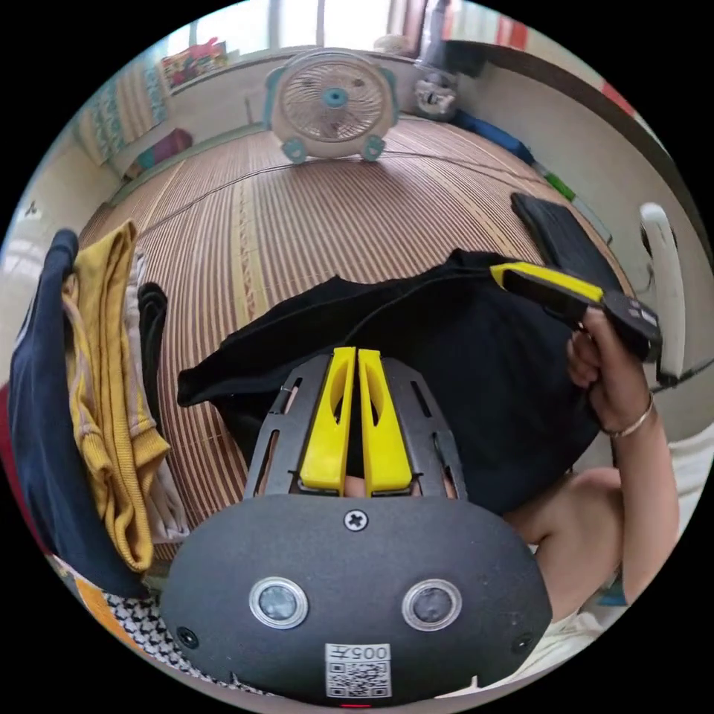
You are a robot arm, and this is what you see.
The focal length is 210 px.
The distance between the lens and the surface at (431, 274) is 28 cm.
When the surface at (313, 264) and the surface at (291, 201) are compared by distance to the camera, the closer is the surface at (313, 264).
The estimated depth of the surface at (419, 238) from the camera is 32 cm.
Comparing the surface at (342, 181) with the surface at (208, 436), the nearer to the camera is the surface at (208, 436).
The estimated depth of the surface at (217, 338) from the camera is 24 cm.
